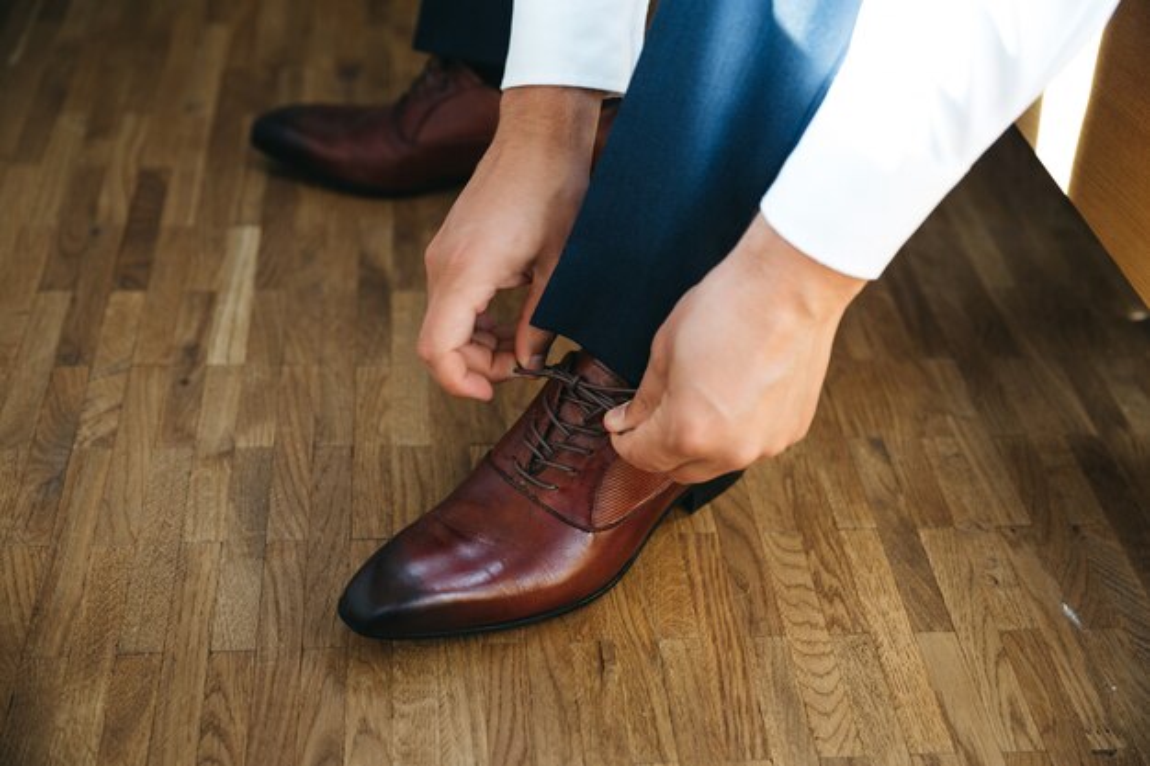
### open gripper how much for the brown leather dress shoe at pixel (x=524, y=522)? Measure in m. Answer in JSON.
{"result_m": 0.11}

### From where this photo was taken, how far away is the brown leather dress shoe at pixel (x=524, y=522)? Measure in m. Answer in JSON.
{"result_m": 1.33}

### Estimate the camera's range to the shoe sole at pixel (x=682, y=502). Measure in m. Answer in JSON.
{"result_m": 1.42}

